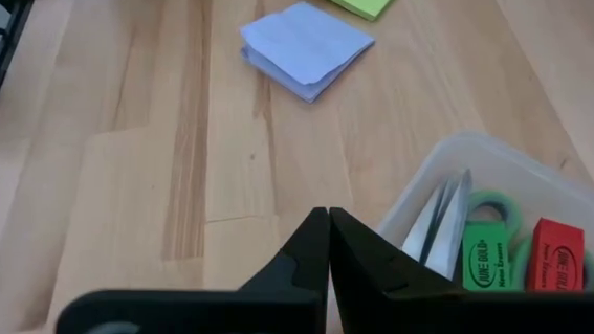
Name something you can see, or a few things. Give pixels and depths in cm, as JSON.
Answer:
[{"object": "green eraser", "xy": [486, 260], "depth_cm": 17.2}, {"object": "red eraser", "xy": [556, 257], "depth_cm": 16.6}]

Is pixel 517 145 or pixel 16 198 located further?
pixel 16 198

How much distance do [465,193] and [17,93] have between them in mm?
348

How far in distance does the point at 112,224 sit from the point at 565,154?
29.0 centimetres

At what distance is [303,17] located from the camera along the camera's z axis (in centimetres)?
27.3

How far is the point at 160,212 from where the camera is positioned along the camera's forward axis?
0.724ft

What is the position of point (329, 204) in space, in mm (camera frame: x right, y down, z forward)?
(20, 23, 211)

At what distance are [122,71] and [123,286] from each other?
17.2 cm

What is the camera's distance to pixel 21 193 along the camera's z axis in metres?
0.238

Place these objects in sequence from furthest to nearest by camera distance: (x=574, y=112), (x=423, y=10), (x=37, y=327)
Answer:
(x=423, y=10) > (x=574, y=112) > (x=37, y=327)

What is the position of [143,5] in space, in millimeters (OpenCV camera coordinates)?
(-143, -149, 309)

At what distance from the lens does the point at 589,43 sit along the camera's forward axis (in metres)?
0.242

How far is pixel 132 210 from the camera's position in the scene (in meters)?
0.223

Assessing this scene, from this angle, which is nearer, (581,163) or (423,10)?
(581,163)

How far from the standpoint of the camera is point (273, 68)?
0.247m

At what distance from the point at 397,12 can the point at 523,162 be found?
151mm

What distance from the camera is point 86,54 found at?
0.289 m

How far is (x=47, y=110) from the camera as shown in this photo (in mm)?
267
